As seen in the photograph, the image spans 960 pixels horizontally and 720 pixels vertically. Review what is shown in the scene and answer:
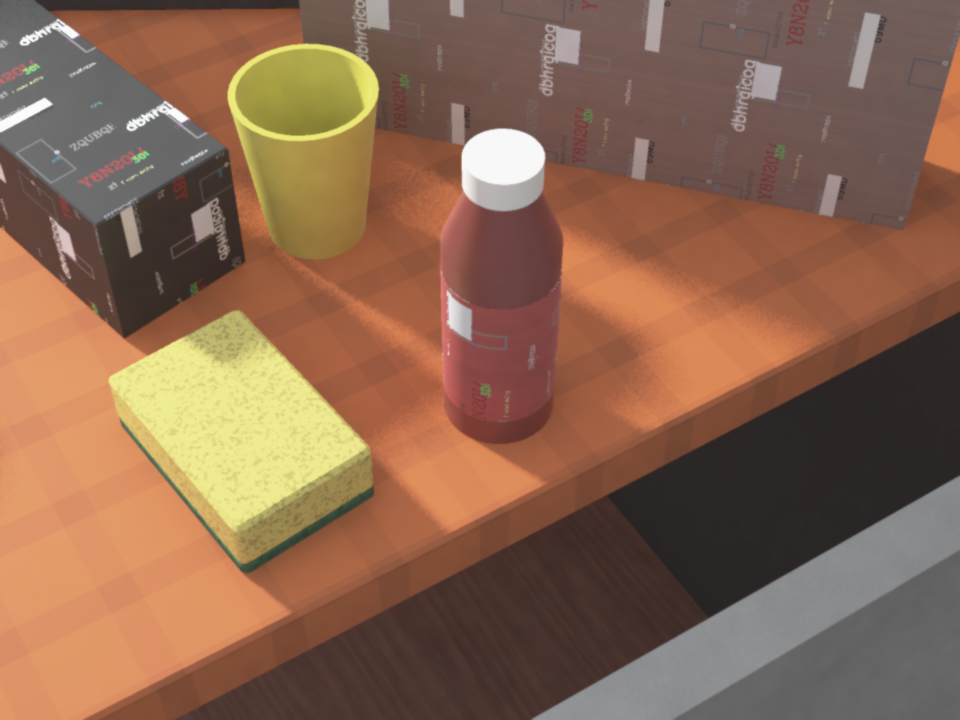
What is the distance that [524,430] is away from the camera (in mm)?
658

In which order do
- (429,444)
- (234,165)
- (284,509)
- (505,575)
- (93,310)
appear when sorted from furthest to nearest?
(505,575) > (234,165) > (93,310) > (429,444) > (284,509)

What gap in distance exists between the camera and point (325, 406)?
0.634 m

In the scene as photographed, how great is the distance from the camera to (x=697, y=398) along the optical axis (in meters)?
0.678

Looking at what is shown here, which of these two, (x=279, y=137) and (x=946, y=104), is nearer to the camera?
(x=279, y=137)

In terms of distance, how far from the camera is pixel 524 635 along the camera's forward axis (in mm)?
1428

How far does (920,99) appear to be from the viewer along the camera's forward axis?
687mm

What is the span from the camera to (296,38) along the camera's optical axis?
33.07 inches

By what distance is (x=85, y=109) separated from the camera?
27.26 inches

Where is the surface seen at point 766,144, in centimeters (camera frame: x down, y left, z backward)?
(-10.0, -13.3, -72.9)

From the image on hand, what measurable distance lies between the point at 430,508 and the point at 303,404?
0.067 metres

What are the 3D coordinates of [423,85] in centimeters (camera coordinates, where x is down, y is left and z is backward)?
(-13.3, 2.7, -76.2)

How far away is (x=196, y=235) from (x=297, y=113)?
79 mm

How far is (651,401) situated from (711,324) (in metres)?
0.054

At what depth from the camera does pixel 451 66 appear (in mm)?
748

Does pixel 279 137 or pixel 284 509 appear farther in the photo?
pixel 279 137

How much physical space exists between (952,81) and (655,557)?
747mm

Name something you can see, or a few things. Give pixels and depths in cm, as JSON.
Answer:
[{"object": "cup", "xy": [309, 169], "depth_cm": 68.0}, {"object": "bottle", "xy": [500, 292], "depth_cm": 59.1}]
